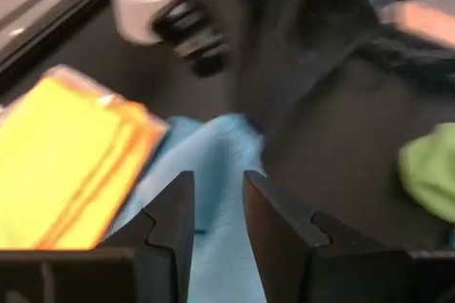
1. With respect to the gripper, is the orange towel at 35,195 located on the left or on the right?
Left.
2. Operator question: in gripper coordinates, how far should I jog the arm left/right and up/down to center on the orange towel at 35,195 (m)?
Left: 0.166 meters, down: 0.110 meters.
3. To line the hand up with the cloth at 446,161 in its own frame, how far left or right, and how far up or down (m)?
Right: 0.264 meters, down: 0.088 meters.
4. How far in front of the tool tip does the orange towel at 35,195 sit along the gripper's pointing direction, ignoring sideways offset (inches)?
6.8 inches.
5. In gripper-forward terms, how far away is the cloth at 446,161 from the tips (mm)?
205 millimeters.
